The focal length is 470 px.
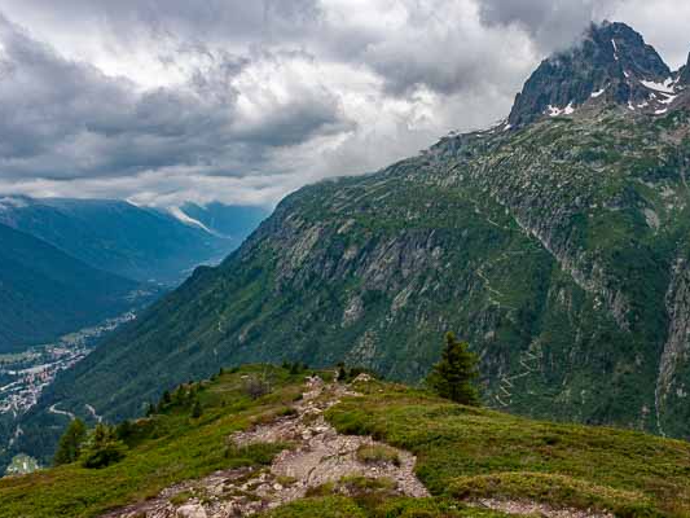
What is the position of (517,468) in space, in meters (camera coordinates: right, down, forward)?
(12.13, 14.93, 32.55)

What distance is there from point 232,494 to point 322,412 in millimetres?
20760

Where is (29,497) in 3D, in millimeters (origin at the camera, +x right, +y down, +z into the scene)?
(-25856, 19845, 39230)

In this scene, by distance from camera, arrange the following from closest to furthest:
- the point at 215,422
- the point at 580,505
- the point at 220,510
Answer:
the point at 580,505, the point at 220,510, the point at 215,422

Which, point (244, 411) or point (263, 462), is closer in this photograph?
point (263, 462)

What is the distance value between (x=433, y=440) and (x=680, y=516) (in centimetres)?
1715

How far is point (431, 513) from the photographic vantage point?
2524 cm

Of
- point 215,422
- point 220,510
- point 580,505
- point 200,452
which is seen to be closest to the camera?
point 580,505

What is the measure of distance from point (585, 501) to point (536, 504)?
268 cm

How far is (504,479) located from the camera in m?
28.9

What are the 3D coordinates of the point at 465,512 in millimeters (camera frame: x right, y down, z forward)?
(6631, 14077, 25501)

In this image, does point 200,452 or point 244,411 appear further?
point 244,411

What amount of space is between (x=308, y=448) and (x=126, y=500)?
14.9m

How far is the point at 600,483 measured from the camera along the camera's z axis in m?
29.8

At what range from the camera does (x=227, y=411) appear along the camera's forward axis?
7448 cm

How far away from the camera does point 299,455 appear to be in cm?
4144

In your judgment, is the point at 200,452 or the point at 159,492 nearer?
the point at 159,492

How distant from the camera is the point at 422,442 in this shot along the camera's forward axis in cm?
3787

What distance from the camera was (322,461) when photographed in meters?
38.3

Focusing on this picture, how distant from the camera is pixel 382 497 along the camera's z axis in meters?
28.9

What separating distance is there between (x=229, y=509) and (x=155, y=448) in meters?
28.6

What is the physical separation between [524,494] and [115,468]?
37678 millimetres

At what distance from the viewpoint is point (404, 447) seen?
37.8 metres
